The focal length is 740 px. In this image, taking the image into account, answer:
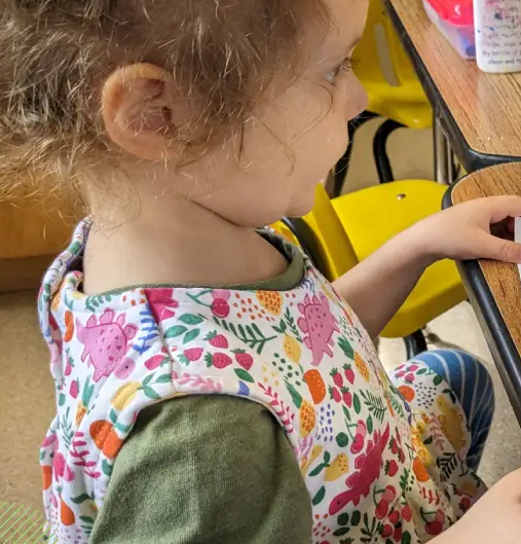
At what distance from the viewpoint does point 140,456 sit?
50cm

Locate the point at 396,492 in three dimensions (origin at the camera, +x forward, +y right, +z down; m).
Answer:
(0.70, 0.13, 0.21)

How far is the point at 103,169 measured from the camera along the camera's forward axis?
1.88ft

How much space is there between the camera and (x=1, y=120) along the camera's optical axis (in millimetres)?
574

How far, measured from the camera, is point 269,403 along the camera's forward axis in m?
0.54

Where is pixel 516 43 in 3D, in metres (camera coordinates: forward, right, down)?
(1.03, 0.36, -0.32)

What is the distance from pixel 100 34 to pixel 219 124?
0.33 feet

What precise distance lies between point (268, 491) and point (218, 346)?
11 cm

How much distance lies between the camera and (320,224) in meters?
1.03

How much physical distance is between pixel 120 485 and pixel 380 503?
0.28 metres

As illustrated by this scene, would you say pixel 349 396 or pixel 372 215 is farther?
pixel 372 215

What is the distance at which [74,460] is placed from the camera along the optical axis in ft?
1.85

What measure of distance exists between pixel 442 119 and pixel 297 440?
60 cm

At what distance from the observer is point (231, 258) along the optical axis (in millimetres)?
643

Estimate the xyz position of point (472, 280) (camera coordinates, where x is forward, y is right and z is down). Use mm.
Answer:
(711, 205, 8)

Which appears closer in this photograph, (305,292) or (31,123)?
(31,123)

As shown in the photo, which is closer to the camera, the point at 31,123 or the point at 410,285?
the point at 31,123

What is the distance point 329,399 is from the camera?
62 cm

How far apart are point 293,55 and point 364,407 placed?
314 millimetres

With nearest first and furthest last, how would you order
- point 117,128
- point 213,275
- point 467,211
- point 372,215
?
point 117,128 → point 213,275 → point 467,211 → point 372,215

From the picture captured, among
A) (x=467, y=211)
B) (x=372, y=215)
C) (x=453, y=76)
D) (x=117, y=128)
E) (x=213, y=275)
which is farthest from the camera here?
(x=372, y=215)

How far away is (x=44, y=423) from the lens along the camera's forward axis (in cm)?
160

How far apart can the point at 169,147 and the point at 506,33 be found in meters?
0.68
